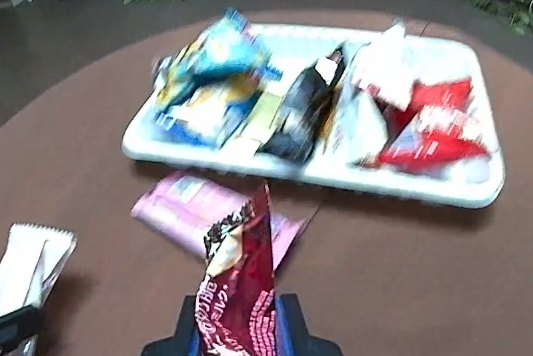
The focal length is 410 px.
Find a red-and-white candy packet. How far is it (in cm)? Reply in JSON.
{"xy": [235, 299], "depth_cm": 11.3}
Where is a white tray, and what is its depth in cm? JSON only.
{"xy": [464, 184], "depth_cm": 22.7}
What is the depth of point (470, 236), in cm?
23.3
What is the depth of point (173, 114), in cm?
31.1
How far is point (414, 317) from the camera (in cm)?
20.6
